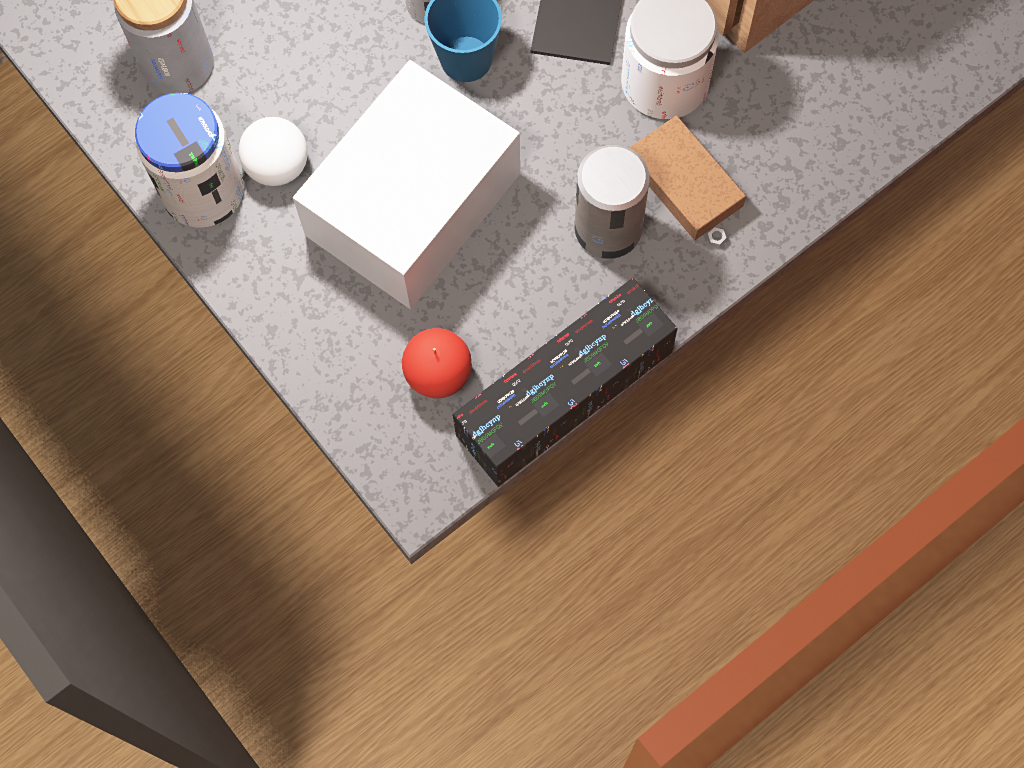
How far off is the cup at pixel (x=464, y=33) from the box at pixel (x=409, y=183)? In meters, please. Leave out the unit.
0.2
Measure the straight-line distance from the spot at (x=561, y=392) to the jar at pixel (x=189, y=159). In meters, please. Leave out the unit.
0.4
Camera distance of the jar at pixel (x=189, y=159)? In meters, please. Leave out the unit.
1.5
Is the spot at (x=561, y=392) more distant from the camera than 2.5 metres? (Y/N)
N
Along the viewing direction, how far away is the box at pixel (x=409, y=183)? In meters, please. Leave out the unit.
1.6
